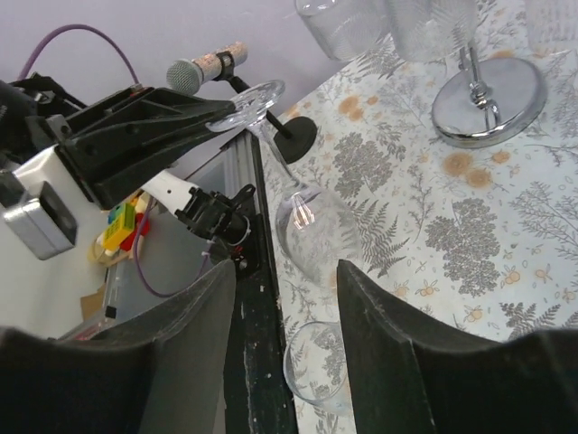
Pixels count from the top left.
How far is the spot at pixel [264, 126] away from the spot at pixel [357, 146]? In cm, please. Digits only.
38.3
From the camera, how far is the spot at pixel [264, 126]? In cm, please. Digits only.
28.9
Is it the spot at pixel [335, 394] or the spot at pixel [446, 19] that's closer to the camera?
spot at pixel [446, 19]
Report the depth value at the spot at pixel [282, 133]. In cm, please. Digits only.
73.7
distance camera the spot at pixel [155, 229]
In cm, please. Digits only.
98.5
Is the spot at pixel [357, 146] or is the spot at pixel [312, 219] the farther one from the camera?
spot at pixel [357, 146]
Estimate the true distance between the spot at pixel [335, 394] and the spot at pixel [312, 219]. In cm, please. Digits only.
27.1
